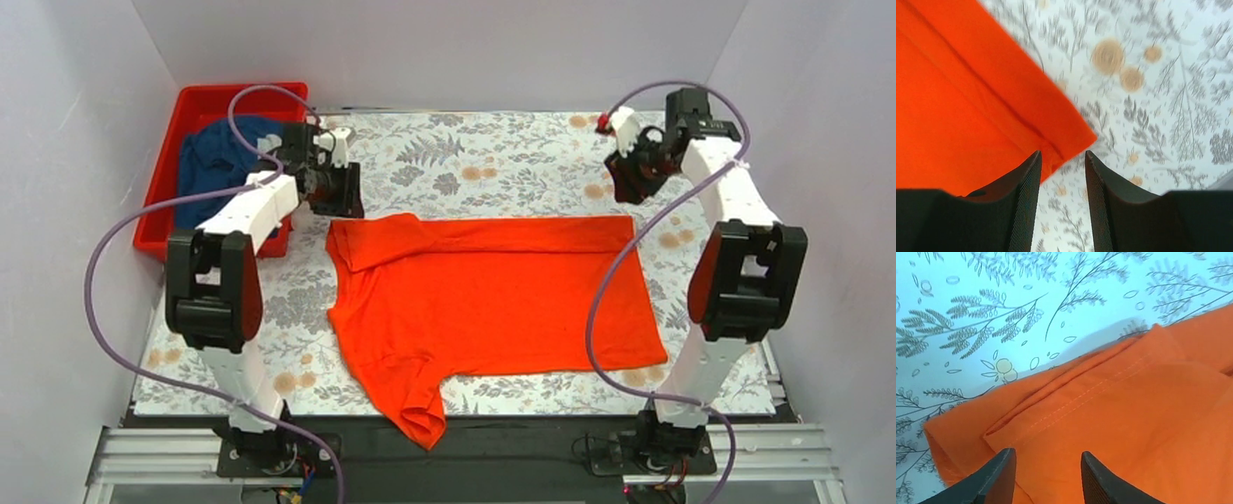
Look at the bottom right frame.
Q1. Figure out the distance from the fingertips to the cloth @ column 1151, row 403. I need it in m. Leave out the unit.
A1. 0.11

